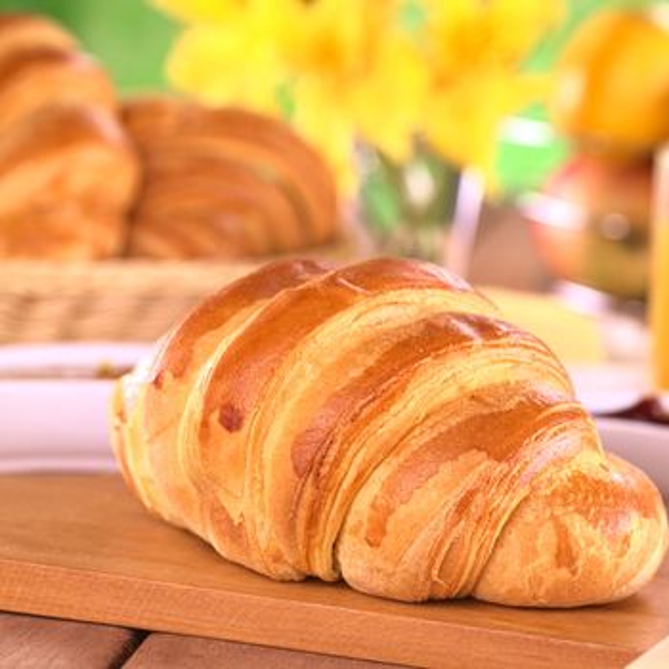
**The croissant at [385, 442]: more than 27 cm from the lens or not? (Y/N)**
Y

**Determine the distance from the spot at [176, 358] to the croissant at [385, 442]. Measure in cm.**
6 cm

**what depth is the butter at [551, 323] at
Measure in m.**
0.96 m

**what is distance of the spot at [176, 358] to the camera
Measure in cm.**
69 cm

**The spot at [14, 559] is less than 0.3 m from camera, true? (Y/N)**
N

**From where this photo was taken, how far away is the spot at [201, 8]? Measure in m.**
1.09 m

